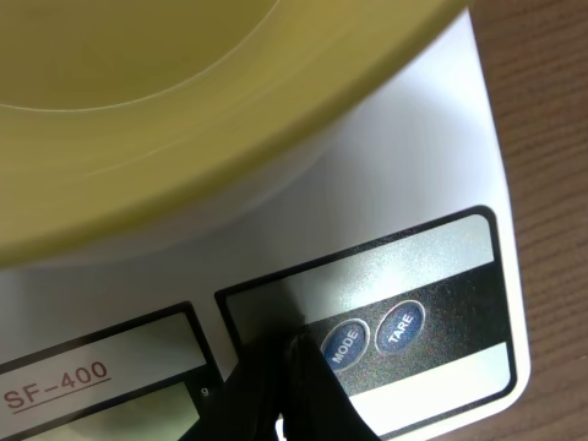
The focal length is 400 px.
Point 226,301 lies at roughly 89 mm from the camera.
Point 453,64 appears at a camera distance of 88 mm.
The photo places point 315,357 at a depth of 80 mm.
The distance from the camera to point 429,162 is 90 mm.
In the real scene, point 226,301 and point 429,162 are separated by 55 mm, point to point.
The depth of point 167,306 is 87 mm.
